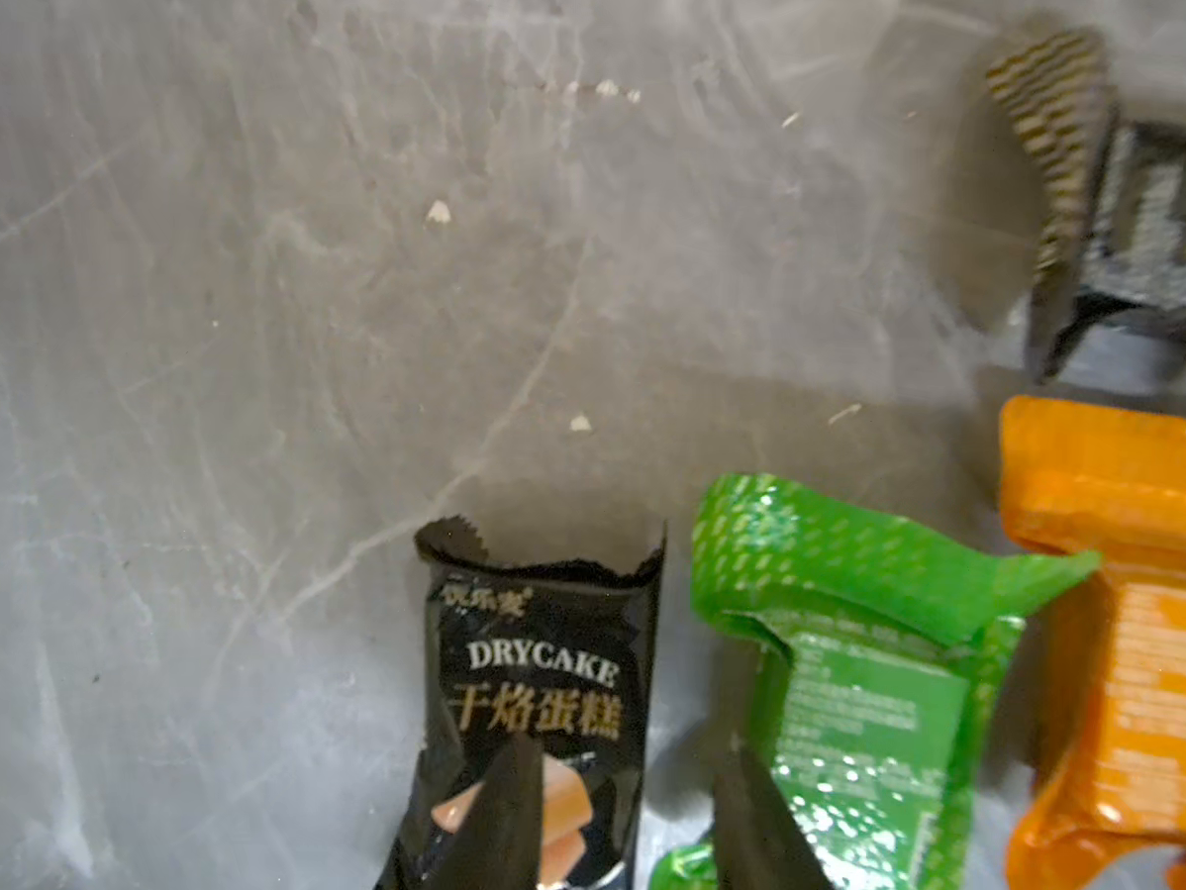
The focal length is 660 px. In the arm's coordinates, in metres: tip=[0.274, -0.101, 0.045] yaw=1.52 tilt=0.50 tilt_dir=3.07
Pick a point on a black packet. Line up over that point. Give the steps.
Black packet: pixel (548, 688)
Spot straight below the gripper: (615, 706)
Error right in the image ≈ -0.012 m
Error up in the image ≈ 0.002 m
Image right, in the arm's axes = (cos(yaw), sin(yaw)) = (cos(1.52), sin(1.52)) = (0.051, 0.999)
Image up, in the arm's axes = (-sin(yaw), cos(yaw)) = (-0.999, 0.051)
Move = error right × image right + error up × image up = -0.012 × (0.051, 0.999) + 0.002 × (-0.999, 0.051) = (-0.003, -0.012) m
Target = tip + move = (0.274, -0.101) + (-0.003, -0.012) = (0.271, -0.113) m
Distance to move = √((-0.003)² + (-0.012)²) = 0.012 m
Lined up to begin with (within 0.02 m)? 0.012 < 0.02, so yes
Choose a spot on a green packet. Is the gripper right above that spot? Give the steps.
Green packet: pixel (858, 688)
Spot straight below the gripper: (615, 706)
Error right in the image ≈ 0.044 m
Error up in the image ≈ 0.003 m
Image right, in the arm's axes = (cos(yaw), sin(yaw)) = (cos(1.52), sin(1.52)) = (0.051, 0.999)
Image up, in the arm's axes = (-sin(yaw), cos(yaw)) = (-0.999, 0.051)
Move = error right × image right + error up × image up = 0.044 × (0.051, 0.999) + 0.003 × (-0.999, 0.051) = (-0.001, 0.044) m
Target = tip + move = (0.274, -0.101) + (-0.001, 0.044) = (0.273, -0.057) m
Distance to move = √((-0.001)² + 0.044²) = 0.044 m
Lined up (within 0.02 m)? 0.044 ≥ 0.02, so no
